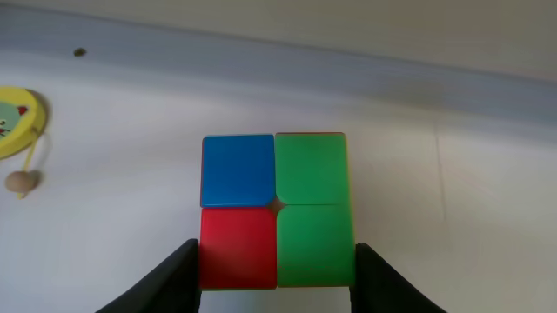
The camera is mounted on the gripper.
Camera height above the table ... 164 millimetres
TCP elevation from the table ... 61 millimetres
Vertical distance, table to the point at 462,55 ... 16 millimetres
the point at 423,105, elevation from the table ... 0 millimetres
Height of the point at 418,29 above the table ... 33 millimetres
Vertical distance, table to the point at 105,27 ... 0 millimetres
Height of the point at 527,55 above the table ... 23 millimetres
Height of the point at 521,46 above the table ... 29 millimetres
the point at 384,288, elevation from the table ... 90 millimetres
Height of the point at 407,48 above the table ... 15 millimetres
